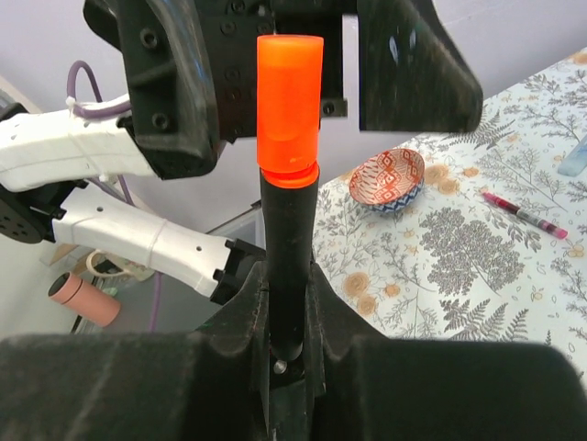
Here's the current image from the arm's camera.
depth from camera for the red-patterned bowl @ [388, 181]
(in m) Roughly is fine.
0.58
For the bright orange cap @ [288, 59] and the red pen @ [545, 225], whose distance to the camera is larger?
red pen
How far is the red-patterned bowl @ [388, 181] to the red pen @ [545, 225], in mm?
232
